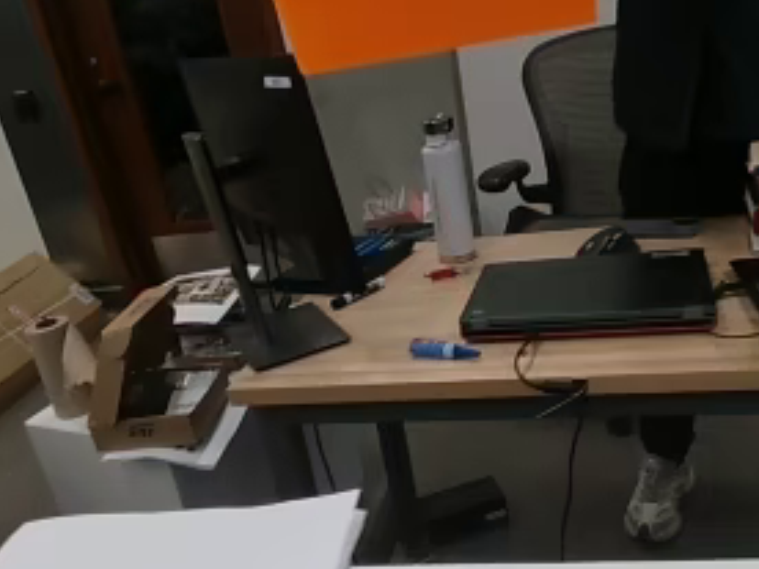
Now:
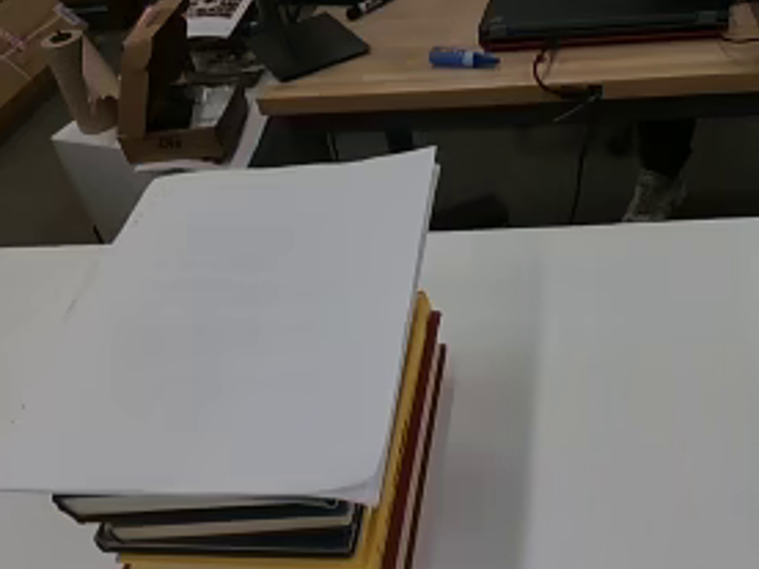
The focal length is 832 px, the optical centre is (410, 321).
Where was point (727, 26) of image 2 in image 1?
[716, 321]
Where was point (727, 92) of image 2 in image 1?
[723, 389]
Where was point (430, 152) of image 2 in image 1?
[351, 497]
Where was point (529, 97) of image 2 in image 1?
[512, 391]
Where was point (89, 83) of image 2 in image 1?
[67, 369]
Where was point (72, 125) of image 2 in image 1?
[49, 409]
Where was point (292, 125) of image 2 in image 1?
[269, 414]
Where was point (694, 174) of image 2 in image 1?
[701, 458]
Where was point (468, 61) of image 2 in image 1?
[449, 353]
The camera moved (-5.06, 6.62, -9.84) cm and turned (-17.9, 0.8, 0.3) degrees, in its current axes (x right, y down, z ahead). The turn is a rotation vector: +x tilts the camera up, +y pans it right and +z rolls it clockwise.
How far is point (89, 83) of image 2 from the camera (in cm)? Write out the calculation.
Match in image 1: (67, 369)
Lens distortion: small
With the camera's turn undone = (67, 369) rotated by (17.9, -0.8, -0.3) degrees = (42, 106)
Parallax in x = 42 - 89 = -47 px
Pixels from centre = 42 - 410 = -368 px
Depth = (focal length · move right - pixels from centre · move ahead) / parallax = (832 · (-5.06) - (-368) · (-9.84)) / (-47) = (-4209.92 - 3621.12) / (-47) = -7831.04 / (-47) = 166.6 cm
